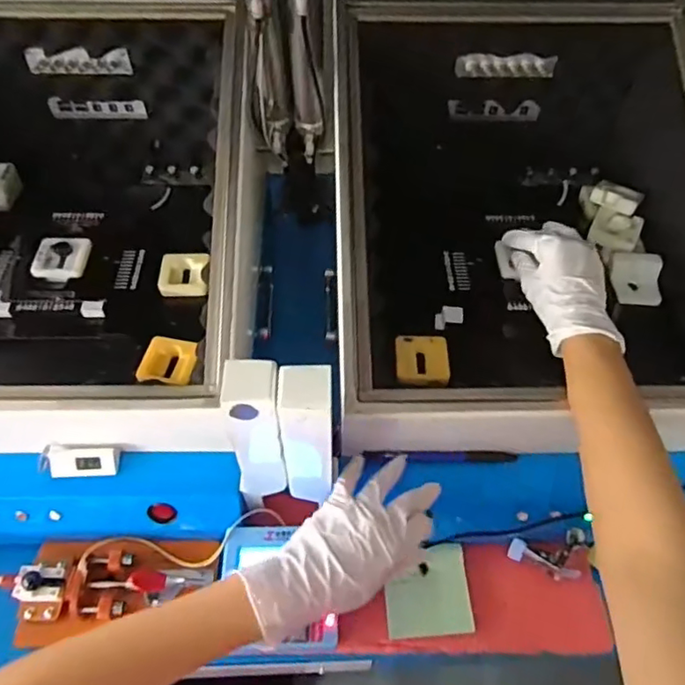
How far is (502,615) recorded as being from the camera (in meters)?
0.535

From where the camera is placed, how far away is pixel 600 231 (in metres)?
0.635

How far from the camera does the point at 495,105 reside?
705 mm

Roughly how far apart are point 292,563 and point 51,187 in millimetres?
601

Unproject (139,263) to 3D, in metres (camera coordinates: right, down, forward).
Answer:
(-0.214, -0.083, 0.617)

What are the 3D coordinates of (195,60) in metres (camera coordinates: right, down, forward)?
(-0.161, -0.311, 0.646)

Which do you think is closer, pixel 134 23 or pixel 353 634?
pixel 353 634

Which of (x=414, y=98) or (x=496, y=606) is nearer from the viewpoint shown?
(x=496, y=606)

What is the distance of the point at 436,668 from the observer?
105.5cm

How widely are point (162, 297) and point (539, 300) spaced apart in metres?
0.373

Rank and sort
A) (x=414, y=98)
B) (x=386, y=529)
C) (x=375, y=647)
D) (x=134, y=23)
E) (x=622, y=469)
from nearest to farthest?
(x=622, y=469) < (x=386, y=529) < (x=375, y=647) < (x=134, y=23) < (x=414, y=98)

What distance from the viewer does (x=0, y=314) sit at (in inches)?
22.72

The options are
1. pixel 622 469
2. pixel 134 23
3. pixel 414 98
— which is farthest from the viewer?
pixel 414 98

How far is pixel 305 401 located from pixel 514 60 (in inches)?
19.37

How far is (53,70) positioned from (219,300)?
0.360 m

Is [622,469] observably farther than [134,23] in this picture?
No

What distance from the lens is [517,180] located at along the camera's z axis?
75.4cm

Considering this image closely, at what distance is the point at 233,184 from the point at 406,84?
0.857ft

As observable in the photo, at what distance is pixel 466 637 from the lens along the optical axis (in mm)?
521

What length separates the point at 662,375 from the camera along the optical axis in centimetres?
61.2

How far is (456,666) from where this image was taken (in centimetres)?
105.2

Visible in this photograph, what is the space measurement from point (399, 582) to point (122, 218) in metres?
0.481

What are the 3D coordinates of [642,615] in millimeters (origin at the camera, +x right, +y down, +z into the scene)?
(173, 157, 338)
